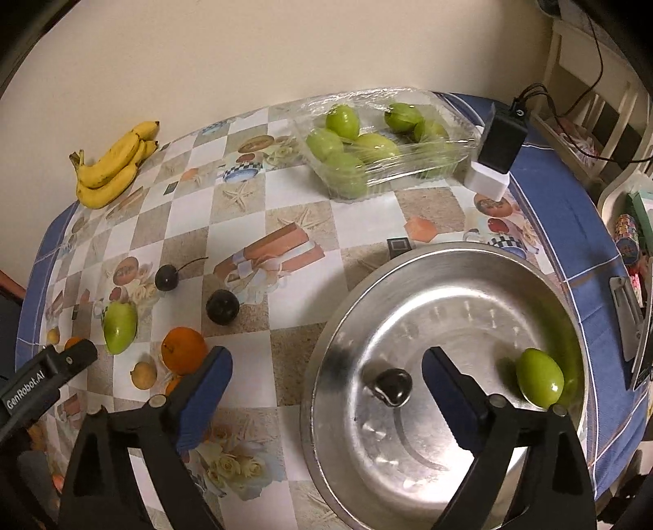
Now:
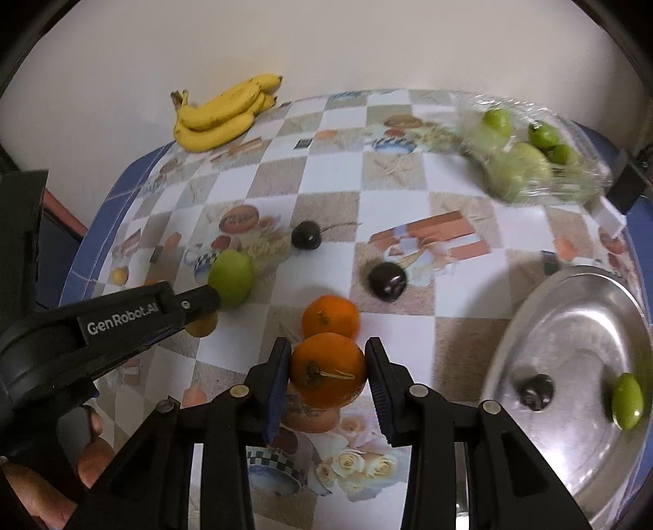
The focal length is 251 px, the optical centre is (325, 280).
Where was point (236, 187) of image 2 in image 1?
[122, 241]
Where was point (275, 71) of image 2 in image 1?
[153, 117]
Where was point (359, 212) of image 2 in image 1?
[207, 246]
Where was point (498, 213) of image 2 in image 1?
[337, 213]
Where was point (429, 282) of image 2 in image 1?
[263, 299]
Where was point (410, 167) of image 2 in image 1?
[252, 191]
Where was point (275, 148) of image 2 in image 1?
[151, 197]
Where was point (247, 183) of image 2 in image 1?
[130, 235]
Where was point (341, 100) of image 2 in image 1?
[208, 133]
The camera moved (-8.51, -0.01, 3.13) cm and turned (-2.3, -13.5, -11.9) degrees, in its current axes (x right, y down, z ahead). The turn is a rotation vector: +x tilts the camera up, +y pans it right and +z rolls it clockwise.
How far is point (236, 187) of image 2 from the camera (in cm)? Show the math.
In image 1: (122, 241)
Lens distortion: too large to triangulate
Depth ≈ 28.6 cm
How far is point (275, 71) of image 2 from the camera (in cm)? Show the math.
In image 1: (153, 117)
Lens distortion: too large to triangulate
Depth ≈ 32.0 cm
